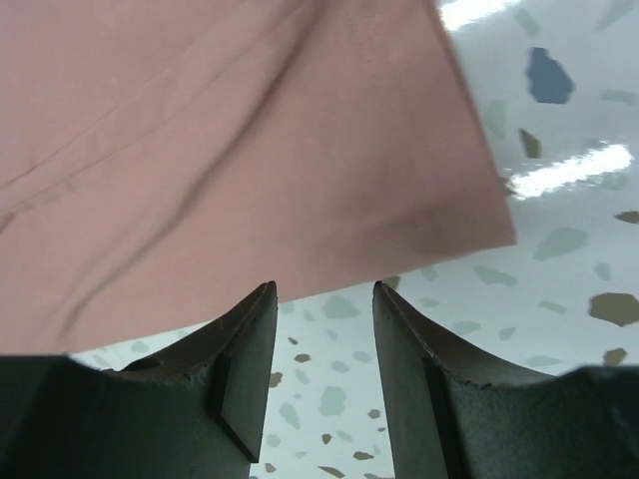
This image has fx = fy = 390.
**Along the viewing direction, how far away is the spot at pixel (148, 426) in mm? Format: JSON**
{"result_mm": 51}

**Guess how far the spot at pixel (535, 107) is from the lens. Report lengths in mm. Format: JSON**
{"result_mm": 143}

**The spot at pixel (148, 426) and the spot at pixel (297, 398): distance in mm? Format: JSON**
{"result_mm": 207}

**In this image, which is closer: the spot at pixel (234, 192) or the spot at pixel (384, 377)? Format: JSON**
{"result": "spot at pixel (384, 377)"}

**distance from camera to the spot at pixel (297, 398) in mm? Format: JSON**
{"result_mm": 245}

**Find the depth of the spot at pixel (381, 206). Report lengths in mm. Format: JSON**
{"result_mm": 177}

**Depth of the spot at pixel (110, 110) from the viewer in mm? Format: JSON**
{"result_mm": 201}

